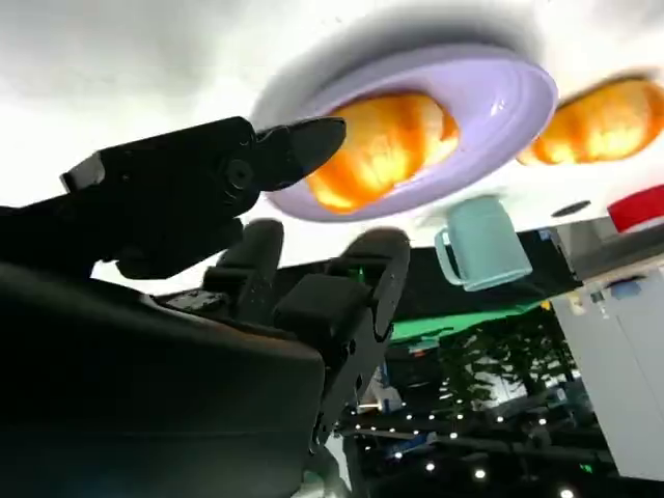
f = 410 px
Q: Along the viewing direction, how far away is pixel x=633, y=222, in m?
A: 0.640 metres.
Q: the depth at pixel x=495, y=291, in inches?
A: 39.4 inches.
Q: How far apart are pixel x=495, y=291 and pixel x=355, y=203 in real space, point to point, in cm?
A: 85.5 centimetres.
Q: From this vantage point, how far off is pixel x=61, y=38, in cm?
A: 15.9 centimetres.
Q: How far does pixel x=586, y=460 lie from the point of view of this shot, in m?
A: 3.638 metres.
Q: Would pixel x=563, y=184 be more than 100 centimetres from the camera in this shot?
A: No.
